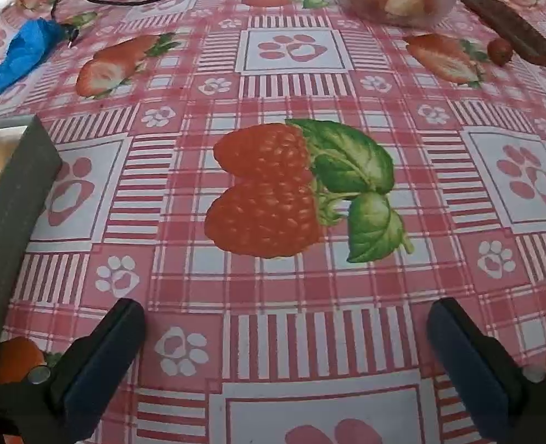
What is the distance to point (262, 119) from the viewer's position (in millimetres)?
171

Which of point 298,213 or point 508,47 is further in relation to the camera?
point 508,47

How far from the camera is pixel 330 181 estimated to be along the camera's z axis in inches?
5.75

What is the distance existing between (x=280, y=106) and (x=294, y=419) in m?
0.150

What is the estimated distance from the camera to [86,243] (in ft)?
0.434

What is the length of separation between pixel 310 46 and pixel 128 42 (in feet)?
0.497

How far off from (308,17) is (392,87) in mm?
114

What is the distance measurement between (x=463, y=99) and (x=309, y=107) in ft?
0.339

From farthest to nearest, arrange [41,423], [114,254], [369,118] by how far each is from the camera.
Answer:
[369,118], [114,254], [41,423]

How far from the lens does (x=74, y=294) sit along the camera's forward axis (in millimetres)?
119

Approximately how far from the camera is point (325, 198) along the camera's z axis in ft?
0.463

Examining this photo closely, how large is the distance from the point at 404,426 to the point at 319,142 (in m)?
0.128

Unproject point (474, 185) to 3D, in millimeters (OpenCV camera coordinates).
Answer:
(98, -17, 142)

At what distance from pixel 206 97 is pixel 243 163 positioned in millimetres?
59

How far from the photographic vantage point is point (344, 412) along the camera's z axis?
9.5 centimetres

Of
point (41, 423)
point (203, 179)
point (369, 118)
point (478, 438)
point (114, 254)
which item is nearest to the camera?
point (41, 423)

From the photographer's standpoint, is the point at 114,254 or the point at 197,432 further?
the point at 114,254

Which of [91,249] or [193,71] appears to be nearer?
[91,249]

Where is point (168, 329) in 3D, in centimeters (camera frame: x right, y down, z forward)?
(-3.8, 3.8, 11.3)

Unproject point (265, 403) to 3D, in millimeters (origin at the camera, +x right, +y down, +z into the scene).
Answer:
(-3, 59, 98)

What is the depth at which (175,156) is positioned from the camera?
6.18 inches

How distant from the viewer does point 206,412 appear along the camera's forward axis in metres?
0.096

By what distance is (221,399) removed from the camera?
0.324ft
